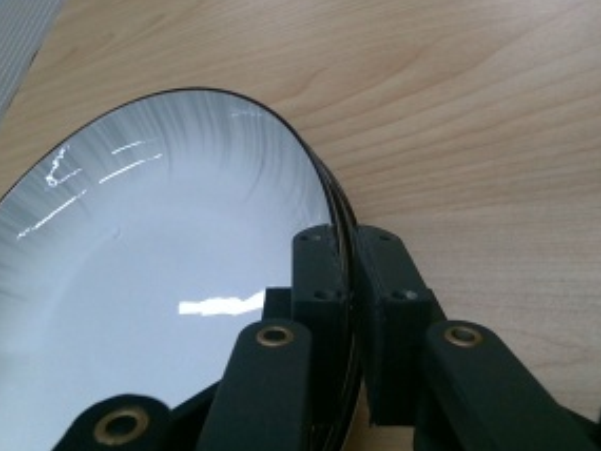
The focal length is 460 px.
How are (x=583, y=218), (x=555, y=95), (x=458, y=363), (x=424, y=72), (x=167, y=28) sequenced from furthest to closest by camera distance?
1. (x=167, y=28)
2. (x=424, y=72)
3. (x=555, y=95)
4. (x=583, y=218)
5. (x=458, y=363)

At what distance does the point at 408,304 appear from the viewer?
0.072 meters

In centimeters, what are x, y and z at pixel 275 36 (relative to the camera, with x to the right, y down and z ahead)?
(-1.4, -10.4, 25.4)

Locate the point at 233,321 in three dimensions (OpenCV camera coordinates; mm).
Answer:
(-22, 31, 149)

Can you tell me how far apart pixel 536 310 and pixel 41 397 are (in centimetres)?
18.0

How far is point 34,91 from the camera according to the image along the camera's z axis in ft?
1.193

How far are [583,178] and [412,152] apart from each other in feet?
0.194

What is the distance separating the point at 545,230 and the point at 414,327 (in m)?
0.093

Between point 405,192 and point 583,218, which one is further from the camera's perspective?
point 405,192

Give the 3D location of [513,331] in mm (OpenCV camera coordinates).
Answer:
(63, 31, 133)

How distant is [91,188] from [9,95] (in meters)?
0.260

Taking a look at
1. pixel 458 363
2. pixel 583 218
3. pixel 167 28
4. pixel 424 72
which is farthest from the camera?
pixel 167 28

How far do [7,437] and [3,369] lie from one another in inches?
1.02

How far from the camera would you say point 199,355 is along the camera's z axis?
0.150 metres

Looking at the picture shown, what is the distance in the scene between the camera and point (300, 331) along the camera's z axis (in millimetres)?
67

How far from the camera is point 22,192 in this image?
0.189 meters

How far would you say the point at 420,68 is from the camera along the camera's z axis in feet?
0.646

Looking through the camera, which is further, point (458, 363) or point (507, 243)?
point (507, 243)

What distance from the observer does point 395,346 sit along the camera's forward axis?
7.3 centimetres

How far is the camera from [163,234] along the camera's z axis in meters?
0.179

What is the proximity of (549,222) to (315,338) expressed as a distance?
0.347 feet

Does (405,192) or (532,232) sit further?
(405,192)

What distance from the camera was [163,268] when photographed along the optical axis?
17.4 cm
